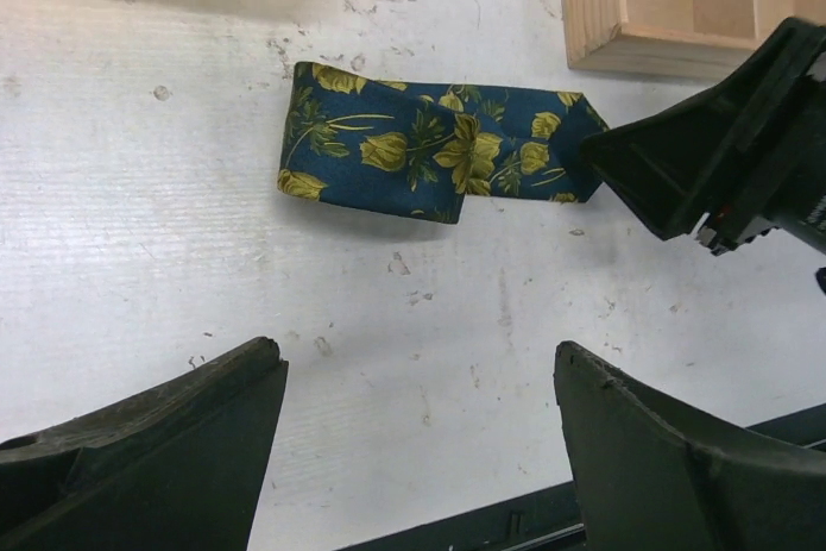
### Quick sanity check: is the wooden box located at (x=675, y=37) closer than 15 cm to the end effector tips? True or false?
false

